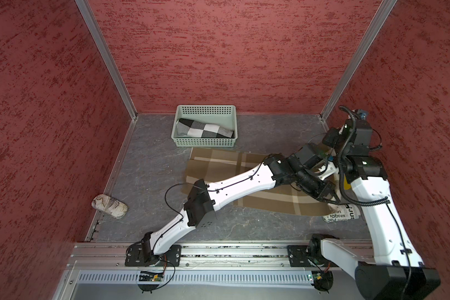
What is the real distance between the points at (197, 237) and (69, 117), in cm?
67.0
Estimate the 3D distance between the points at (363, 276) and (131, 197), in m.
0.849
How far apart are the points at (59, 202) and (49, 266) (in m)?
0.207
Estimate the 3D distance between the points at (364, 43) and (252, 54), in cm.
50.1
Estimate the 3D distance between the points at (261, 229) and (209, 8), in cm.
92.1
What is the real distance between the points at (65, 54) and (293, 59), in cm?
95.5
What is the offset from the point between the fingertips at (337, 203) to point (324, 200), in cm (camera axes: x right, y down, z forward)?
-5.2, -1.6, -2.1
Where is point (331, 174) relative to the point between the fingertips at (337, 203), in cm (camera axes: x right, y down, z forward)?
-3.6, -9.9, -2.8
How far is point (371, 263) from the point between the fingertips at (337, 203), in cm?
17.7
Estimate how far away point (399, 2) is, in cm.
76.1
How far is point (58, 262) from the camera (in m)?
0.697
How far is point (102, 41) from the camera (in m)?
0.894
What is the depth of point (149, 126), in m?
1.165
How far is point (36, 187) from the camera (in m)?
0.604
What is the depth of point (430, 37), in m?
0.645
